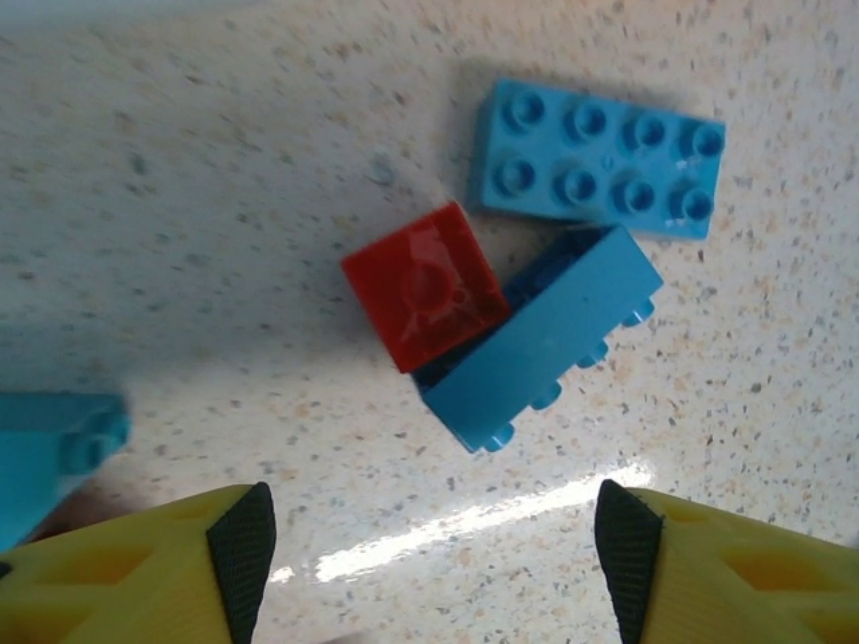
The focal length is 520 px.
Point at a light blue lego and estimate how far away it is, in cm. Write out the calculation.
Position in the image: (561, 154)
Opposite edges: (475, 141), (717, 176)
Size in the image = √((717 - 475)² + (176 - 141)²) = 245 px
Physical size ≈ 6.5 cm
Distance = focal length × physical size / size in the image = 520 × 6.5 / 245 = 13.8 cm
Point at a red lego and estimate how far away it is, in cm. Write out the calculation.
Position in the image: (424, 282)
Opposite edges: (370, 318), (484, 258)
Size in the image = √((484 - 370)² + (318 - 258)²) = 129 px
Physical size ≈ 3.1 cm
Distance = focal length × physical size / size in the image = 520 × 3.1 / 129 = 12.5 cm
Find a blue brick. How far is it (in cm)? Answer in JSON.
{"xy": [58, 436], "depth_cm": 11.3}
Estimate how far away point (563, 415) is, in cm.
16.0
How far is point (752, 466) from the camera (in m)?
0.172
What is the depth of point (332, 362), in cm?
14.9
